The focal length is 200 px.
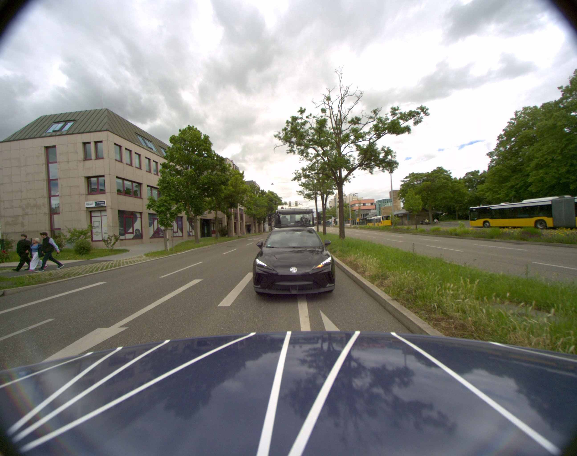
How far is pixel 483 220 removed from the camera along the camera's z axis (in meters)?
26.2

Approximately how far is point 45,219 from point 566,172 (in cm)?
5110

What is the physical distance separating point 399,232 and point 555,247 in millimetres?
18483

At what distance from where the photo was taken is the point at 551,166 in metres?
20.1

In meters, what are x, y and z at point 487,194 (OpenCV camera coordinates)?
(27.58, -5.00, 28.26)

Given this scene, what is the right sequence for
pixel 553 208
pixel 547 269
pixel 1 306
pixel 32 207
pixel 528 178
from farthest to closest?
pixel 528 178
pixel 32 207
pixel 553 208
pixel 547 269
pixel 1 306

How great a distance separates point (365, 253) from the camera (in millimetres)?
8257

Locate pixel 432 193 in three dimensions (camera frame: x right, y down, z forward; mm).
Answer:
(31161, -7990, 44285)

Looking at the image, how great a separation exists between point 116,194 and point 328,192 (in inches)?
836

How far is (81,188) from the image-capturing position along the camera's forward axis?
63.6 feet

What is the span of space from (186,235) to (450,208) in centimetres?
8765

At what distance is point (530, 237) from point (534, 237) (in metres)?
1.04

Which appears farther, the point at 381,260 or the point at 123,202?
the point at 123,202

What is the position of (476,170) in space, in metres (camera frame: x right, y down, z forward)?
(54.05, -17.21, 58.67)

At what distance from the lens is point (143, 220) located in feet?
75.0

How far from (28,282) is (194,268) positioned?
17.4 feet

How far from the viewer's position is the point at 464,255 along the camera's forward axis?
9695 mm

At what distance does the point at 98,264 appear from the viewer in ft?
39.3

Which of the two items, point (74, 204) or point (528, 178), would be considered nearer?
point (74, 204)

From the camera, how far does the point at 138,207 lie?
877 inches

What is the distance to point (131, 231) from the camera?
2151 centimetres

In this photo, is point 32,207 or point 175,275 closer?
point 175,275

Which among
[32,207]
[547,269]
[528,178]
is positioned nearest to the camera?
[547,269]
